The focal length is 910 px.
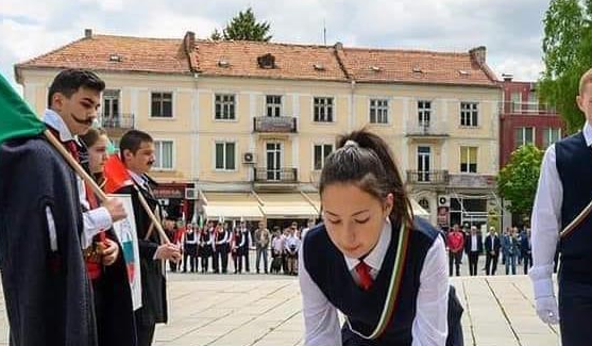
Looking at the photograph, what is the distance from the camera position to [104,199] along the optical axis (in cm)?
351

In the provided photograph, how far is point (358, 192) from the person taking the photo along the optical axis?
2.43 metres

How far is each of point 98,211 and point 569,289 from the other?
1.96 meters

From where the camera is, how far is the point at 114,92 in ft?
145

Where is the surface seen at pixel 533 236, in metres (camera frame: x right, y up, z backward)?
(1.01, -0.27, -3.82)

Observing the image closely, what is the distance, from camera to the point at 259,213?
142ft

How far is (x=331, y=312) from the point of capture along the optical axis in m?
2.78

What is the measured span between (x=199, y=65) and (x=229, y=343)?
124 feet

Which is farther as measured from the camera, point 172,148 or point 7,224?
point 172,148

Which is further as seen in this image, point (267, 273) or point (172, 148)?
point (172, 148)

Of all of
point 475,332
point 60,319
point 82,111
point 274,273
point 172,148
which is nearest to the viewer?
point 60,319

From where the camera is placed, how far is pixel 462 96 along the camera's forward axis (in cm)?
4761

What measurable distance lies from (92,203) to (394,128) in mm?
43630

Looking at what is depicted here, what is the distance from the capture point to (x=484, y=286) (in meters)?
15.0

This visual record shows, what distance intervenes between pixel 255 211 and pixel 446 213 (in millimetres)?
10306

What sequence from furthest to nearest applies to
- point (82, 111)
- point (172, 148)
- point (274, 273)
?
1. point (172, 148)
2. point (274, 273)
3. point (82, 111)

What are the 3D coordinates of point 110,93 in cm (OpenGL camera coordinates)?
(-899, 385, -4422)

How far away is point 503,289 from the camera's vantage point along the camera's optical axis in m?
14.5

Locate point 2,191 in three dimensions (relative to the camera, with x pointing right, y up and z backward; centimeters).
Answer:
(-100, -6, -310)

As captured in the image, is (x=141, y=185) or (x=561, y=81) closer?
(x=141, y=185)

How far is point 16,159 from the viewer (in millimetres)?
3084

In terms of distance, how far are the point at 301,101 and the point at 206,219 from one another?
852 centimetres

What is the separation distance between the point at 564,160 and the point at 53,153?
6.74 feet
